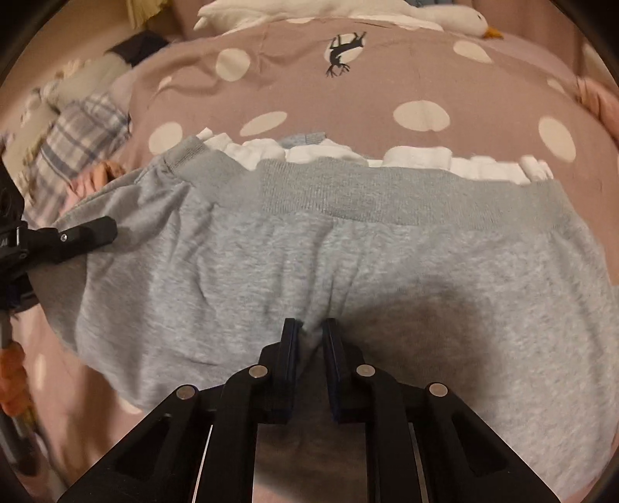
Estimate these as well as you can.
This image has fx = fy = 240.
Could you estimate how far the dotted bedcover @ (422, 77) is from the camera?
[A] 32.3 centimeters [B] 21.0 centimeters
B
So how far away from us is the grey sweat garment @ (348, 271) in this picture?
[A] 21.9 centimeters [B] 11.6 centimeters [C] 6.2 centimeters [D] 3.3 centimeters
B
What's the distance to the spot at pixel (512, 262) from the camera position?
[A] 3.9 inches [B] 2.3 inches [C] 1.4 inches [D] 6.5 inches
A
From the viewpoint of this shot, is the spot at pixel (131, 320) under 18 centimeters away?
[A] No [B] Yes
B
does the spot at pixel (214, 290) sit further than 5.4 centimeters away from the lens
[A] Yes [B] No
A
